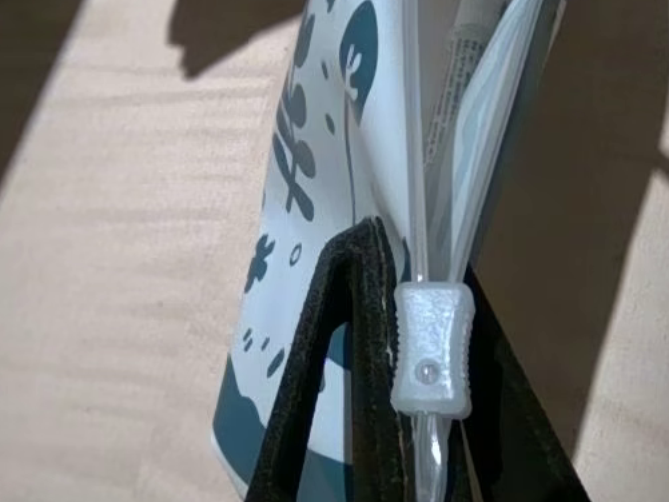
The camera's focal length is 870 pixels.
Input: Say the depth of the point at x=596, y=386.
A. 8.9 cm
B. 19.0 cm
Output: B
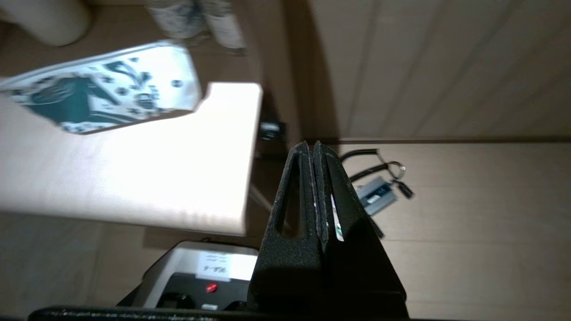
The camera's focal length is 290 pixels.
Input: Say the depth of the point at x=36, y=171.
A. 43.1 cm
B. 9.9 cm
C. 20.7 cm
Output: A
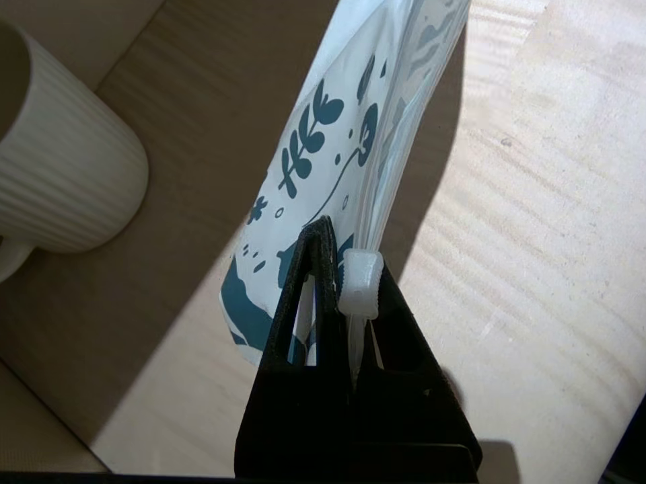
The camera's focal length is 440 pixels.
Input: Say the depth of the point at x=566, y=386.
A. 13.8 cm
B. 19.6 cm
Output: B
